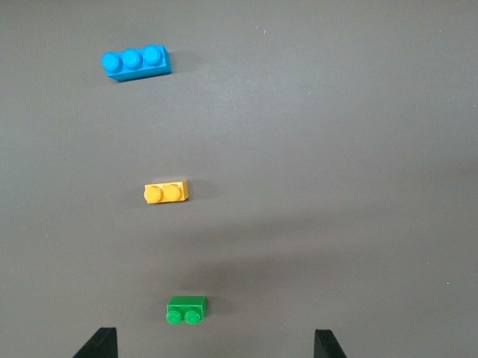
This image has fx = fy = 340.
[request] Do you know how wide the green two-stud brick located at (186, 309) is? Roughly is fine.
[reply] 0.05 m
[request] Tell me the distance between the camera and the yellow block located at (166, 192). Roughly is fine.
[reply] 0.54 m
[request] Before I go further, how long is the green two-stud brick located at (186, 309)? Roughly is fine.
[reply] 0.07 m
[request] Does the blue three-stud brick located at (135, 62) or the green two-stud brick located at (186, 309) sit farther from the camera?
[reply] The green two-stud brick
